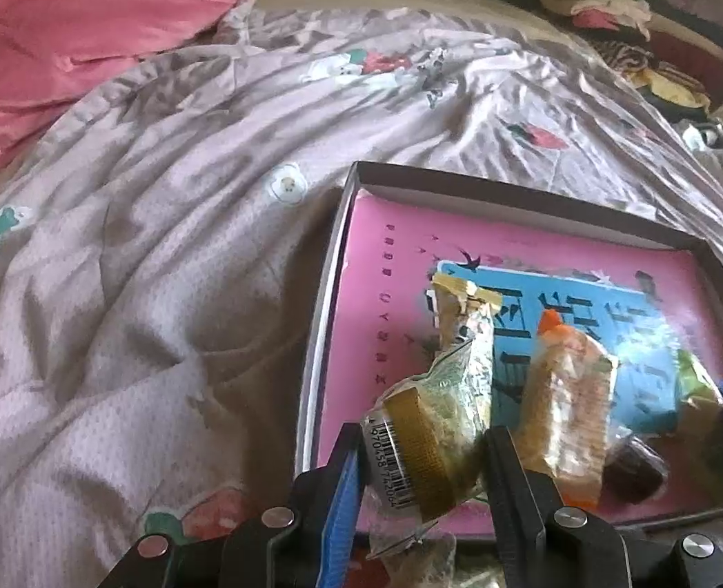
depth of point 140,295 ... 20.7 cm
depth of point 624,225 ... 28.6 cm
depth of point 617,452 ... 15.8 cm
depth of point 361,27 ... 61.8 cm
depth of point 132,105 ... 38.4 cm
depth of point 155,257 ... 22.3 cm
